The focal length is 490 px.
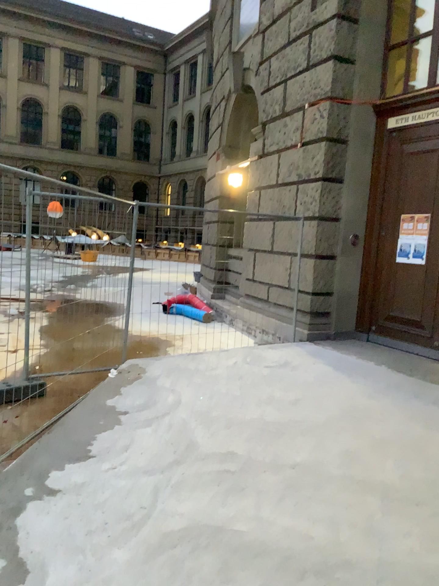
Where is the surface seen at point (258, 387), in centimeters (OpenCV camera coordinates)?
(37, 93, 449)

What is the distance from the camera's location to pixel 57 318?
3758 millimetres

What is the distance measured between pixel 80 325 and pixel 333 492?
242 centimetres

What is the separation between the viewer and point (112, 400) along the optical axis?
3988 millimetres

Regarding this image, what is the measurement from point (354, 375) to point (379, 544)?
262 cm

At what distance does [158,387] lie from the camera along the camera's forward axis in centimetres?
437

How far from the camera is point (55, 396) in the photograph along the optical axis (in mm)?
3951

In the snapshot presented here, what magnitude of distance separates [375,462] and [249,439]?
33.2 inches

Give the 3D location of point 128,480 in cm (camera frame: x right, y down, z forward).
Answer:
(-52, 112, 280)

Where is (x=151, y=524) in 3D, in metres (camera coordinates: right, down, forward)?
(-0.34, 1.18, 2.41)

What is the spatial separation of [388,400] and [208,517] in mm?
2356

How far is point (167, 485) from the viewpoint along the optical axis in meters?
2.77

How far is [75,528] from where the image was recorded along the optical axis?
7.70ft

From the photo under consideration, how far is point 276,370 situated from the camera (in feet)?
16.3

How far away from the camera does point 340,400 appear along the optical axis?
13.8 ft

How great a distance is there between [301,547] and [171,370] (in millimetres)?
2702

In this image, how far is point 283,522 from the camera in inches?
97.8
